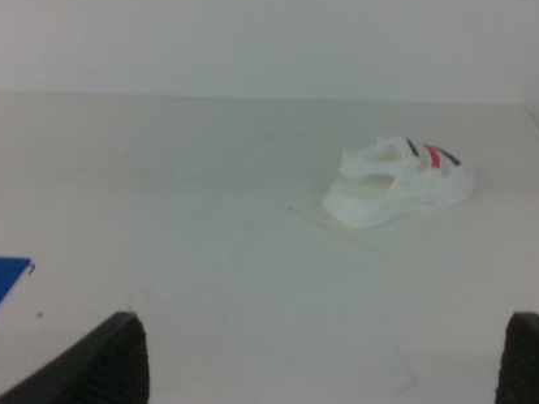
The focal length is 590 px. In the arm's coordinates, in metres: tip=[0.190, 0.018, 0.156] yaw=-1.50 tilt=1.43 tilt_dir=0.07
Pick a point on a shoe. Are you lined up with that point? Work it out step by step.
Shoe: at (399, 183)
Where the gripper would land if lowered vertically: below the picture
Offset right in the picture ≈ 0.066 m
Offset up in the picture ≈ 0.294 m
Picture right, in the arm's axes = (cos(yaw), sin(yaw)) = (cos(-1.50), sin(-1.50)) = (0.071, -0.997)
Picture up, in the arm's axes = (-sin(yaw), cos(yaw)) = (0.997, 0.071)
Move = offset right × picture right + offset up × picture up = 0.066 × (0.071, -0.997) + 0.294 × (0.997, 0.071) = (0.298, -0.045) m
Target = tip + move = (0.190, 0.018) + (0.298, -0.045) = (0.488, -0.027) m
Length of the move = √(0.298² + (-0.045)²) = 0.301 m
Lined up (within 0.02 m)? 0.301 ≥ 0.02, so no
